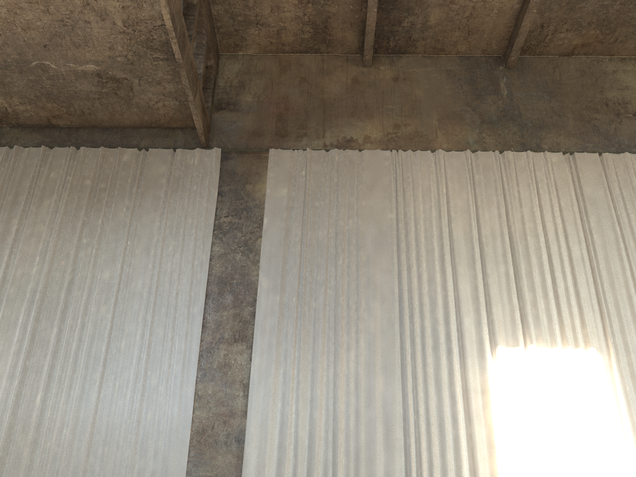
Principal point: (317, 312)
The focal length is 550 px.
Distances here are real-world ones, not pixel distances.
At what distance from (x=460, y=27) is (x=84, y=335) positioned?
32.6 ft

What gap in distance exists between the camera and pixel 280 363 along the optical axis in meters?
9.32

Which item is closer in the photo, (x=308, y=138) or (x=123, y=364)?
(x=123, y=364)

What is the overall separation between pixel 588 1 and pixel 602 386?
791cm

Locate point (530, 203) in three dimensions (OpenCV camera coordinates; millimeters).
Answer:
(4098, -2104, 10546)

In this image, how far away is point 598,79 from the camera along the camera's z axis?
12.1 meters

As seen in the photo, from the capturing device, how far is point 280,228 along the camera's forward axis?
10.3 metres

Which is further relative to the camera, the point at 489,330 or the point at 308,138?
the point at 308,138

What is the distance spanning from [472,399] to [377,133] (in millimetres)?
5923

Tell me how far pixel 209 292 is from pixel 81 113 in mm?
4881

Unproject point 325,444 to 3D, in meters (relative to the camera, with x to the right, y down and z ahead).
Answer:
(0.12, 2.12, 8.75)

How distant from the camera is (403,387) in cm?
912

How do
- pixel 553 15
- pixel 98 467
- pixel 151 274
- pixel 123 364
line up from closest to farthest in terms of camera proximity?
pixel 98 467
pixel 123 364
pixel 151 274
pixel 553 15

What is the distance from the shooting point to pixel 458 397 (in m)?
8.96

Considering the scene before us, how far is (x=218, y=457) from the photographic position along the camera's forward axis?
28.8ft

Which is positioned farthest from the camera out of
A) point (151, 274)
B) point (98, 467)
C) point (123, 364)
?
point (151, 274)

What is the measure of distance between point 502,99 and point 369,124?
2981 mm

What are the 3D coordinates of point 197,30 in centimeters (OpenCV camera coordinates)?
(-245, -572, 1109)

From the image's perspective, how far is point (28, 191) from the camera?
1073 cm

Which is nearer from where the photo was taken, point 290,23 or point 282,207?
point 282,207

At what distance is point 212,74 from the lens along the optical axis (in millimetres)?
11929

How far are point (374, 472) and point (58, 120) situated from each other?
954 cm

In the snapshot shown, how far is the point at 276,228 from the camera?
1036cm
